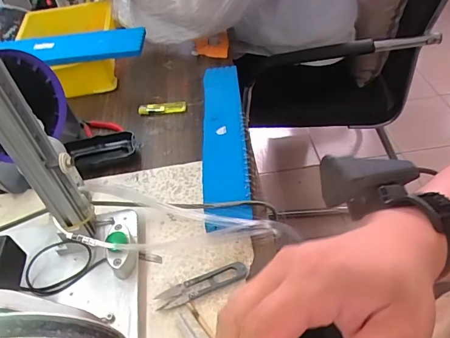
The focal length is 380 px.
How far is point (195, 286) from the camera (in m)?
0.413
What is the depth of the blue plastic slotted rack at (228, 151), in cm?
56.5
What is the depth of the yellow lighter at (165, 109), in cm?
64.3
